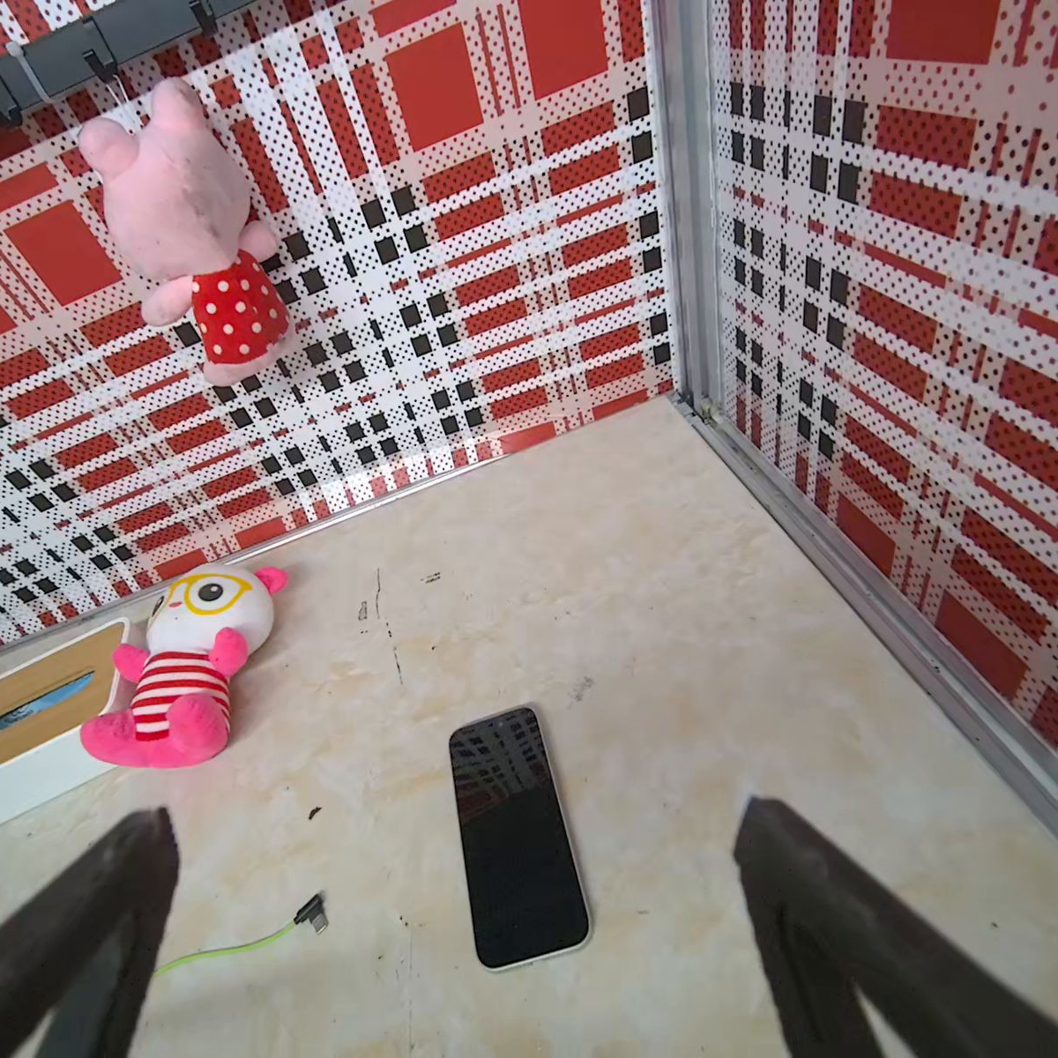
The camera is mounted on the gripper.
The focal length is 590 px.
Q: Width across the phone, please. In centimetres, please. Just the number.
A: 6.9
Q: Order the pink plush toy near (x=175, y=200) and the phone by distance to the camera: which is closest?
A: phone
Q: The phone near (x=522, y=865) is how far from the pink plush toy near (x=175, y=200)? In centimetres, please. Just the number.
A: 49.9
